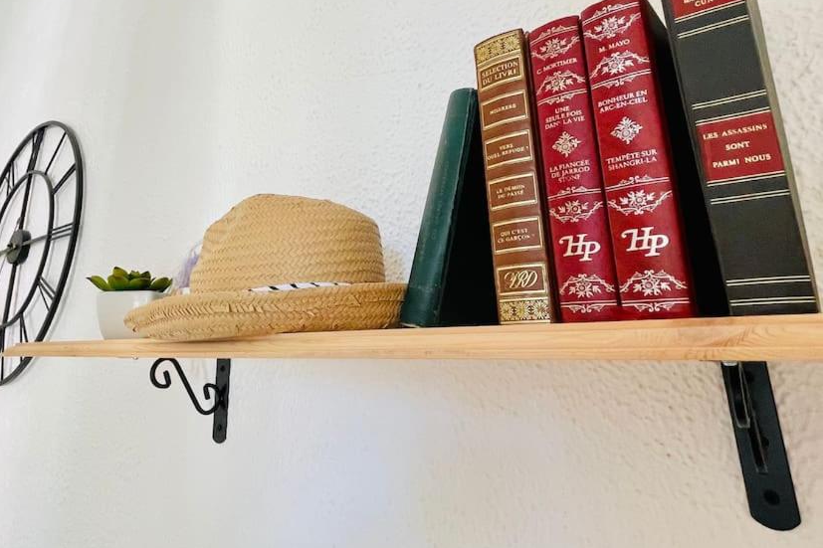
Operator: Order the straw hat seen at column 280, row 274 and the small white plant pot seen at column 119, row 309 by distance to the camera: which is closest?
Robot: straw hat
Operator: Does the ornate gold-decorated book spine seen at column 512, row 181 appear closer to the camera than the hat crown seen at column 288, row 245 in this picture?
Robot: Yes.
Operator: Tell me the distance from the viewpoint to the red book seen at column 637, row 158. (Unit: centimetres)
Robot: 43.2
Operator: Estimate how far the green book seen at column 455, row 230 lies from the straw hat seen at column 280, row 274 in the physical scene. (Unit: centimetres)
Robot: 15.8
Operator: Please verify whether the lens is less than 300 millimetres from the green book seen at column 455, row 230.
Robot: No.
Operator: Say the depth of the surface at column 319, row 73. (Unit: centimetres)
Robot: 93.5
